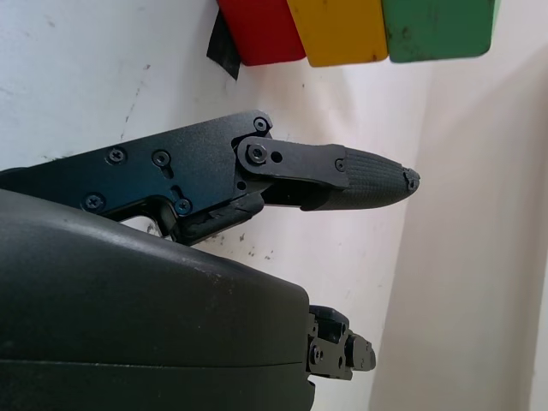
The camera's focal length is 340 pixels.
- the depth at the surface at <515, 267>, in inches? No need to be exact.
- Looks like 24 in.
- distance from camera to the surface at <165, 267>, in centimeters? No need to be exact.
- Approximately 6 cm.
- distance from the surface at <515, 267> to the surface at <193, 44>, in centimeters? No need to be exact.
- Approximately 66 cm.
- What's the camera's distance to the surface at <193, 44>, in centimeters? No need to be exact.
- 20 cm or so.
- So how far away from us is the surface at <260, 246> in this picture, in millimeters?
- Maybe 283 mm.
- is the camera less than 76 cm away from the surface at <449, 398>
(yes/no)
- Yes.
